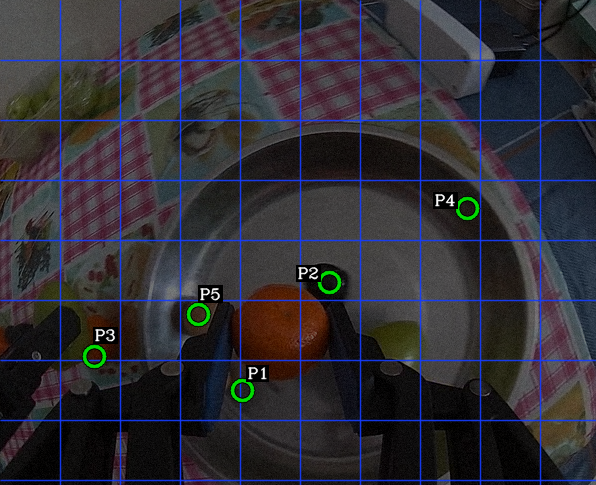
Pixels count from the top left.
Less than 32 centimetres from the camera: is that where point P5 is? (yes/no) yes
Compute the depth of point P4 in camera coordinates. Looks like 16.2 centimetres.
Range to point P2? Close to 16.3 centimetres.
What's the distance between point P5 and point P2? The distance is about 8.1 centimetres.
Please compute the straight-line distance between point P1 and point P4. They're about 17.8 centimetres apart.
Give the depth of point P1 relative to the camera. It's about 17.6 centimetres away.
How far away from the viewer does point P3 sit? Somewhere near 17.7 centimetres.
